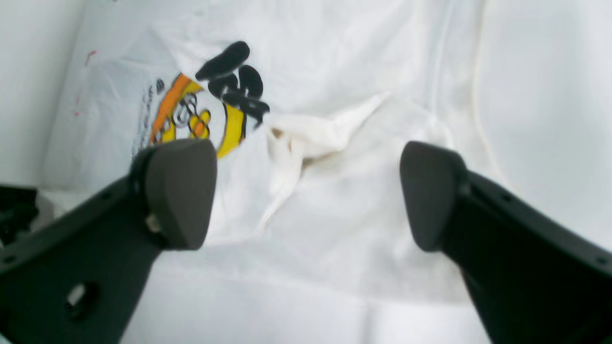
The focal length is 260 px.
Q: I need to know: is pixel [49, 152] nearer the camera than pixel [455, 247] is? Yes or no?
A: no
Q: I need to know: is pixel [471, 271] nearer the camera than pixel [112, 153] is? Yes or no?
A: yes
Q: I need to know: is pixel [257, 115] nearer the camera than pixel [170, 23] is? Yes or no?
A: yes
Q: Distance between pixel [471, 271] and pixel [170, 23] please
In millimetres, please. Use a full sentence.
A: Going straight from pixel [471, 271] to pixel [170, 23] covers 527mm.
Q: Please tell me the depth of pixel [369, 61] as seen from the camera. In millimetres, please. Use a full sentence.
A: The camera's distance to pixel [369, 61] comes out to 227mm.
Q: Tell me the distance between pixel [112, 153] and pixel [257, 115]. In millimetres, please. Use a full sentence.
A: The segment joining pixel [112, 153] and pixel [257, 115] has a length of 341mm.
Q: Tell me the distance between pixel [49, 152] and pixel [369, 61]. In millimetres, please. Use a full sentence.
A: From pixel [49, 152] to pixel [369, 61] it is 837mm.
